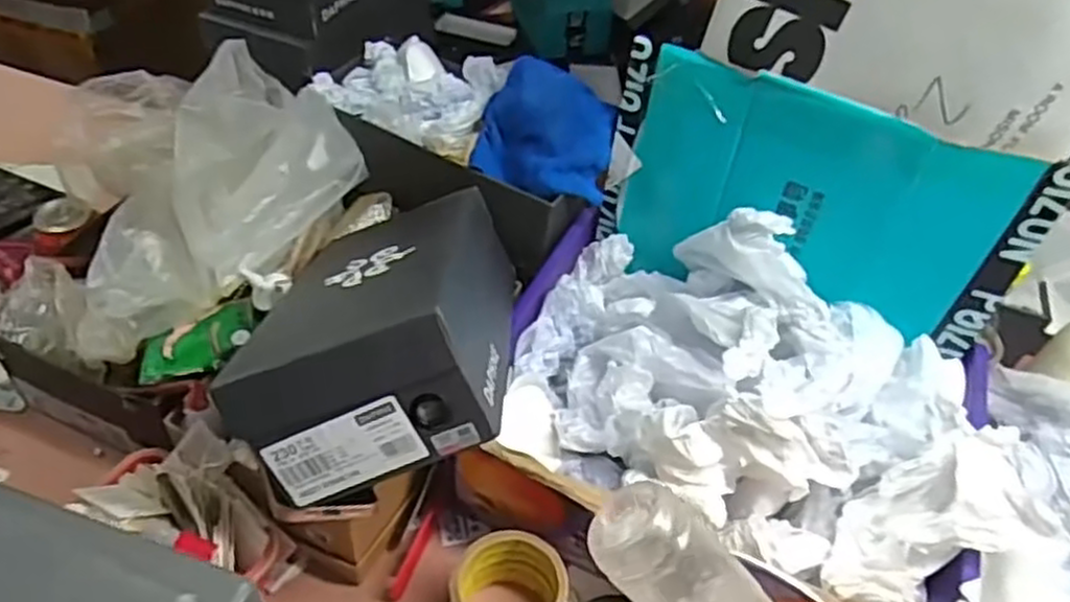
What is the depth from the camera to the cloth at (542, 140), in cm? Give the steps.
Edges: (483, 110), (611, 158)
True size across the view ~ 13.3 cm
Size in pixels = sqrt((611 - 483)**2 + (158 - 110)**2) = 137 px
Focal length ~ 780 px
Depth = focal length * true size / size in pixels = 780 * 13.3 / 137 = 75.7 cm
